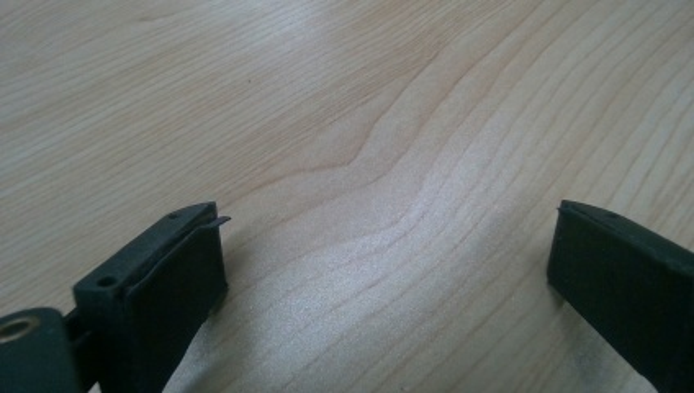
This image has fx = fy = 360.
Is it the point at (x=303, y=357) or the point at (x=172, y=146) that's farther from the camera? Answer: the point at (x=172, y=146)
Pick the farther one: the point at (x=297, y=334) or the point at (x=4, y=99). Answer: the point at (x=4, y=99)
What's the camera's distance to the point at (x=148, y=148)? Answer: roughly 118mm
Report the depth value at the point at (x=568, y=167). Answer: roughly 113mm
